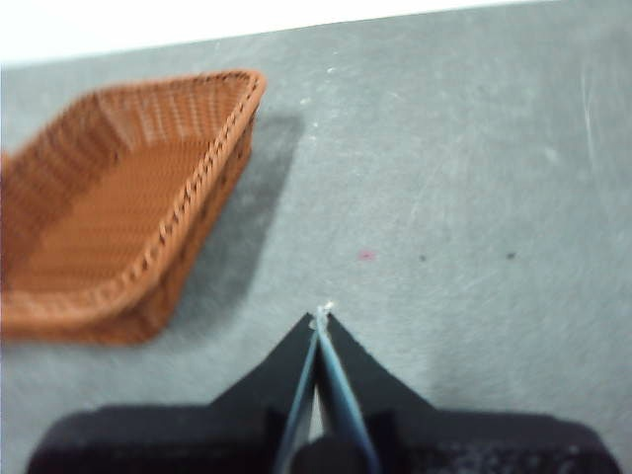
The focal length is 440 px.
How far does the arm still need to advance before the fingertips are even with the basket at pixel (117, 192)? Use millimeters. Approximately 285 mm.
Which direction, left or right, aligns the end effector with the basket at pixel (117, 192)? Left.
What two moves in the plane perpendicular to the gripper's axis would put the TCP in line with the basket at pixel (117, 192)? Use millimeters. Left by 186 mm, down by 37 mm.
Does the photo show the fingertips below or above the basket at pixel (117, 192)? Below.
